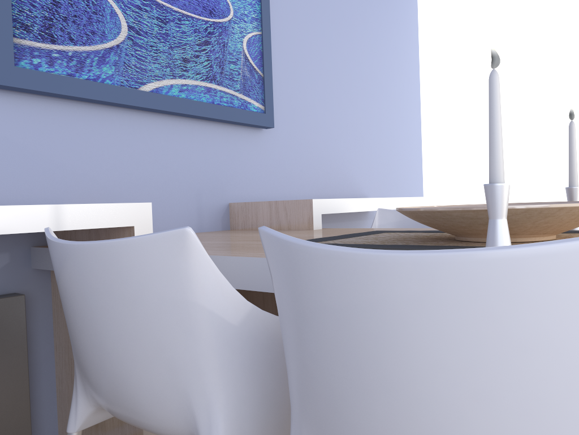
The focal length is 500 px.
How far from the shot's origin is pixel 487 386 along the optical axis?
46 cm

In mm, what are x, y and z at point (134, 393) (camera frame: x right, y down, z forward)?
(-262, 296, 846)

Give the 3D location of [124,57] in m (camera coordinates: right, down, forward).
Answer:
(-0.58, -0.56, 1.76)

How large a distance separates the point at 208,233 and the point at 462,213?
4.09 feet

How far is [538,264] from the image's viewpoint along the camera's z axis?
42cm

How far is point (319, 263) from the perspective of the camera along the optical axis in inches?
21.4

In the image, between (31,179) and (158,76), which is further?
(158,76)

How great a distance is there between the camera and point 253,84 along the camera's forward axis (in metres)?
2.30

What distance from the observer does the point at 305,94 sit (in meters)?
2.73

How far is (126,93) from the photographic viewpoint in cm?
176

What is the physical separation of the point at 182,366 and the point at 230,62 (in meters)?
1.66

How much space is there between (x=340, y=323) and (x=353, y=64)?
2844mm

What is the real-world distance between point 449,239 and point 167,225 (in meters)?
1.15

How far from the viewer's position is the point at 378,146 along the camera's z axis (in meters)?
3.40

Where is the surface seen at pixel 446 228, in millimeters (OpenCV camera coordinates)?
(350, 25, 1118)

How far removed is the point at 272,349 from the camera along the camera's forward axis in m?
0.88

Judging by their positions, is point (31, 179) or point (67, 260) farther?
point (31, 179)

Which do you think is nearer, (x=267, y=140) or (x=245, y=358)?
(x=245, y=358)

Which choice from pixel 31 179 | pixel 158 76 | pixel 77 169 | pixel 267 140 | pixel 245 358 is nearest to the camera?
pixel 245 358

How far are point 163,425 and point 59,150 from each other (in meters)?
1.12

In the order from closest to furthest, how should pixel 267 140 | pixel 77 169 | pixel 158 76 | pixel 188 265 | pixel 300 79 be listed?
pixel 188 265, pixel 77 169, pixel 158 76, pixel 267 140, pixel 300 79

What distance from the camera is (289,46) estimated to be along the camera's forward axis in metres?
2.63

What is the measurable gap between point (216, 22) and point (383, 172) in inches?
67.5
